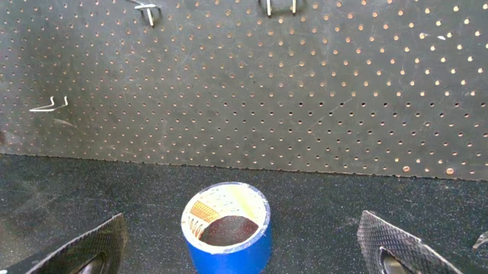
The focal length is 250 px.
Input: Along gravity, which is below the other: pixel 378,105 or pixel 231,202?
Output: pixel 231,202
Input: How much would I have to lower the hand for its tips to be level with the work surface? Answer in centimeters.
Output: approx. 16.1 centimeters
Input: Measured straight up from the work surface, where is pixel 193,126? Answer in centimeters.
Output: approx. 6.8 centimeters
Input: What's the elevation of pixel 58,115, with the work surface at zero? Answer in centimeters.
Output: approx. 8.5 centimeters
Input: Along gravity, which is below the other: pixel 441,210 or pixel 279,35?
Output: pixel 441,210
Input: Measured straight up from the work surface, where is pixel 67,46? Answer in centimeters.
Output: approx. 19.3 centimeters
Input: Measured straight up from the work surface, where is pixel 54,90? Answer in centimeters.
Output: approx. 12.8 centimeters
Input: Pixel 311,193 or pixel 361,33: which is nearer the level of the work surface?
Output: pixel 311,193
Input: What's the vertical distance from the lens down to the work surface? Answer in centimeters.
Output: approx. 23.8 centimeters
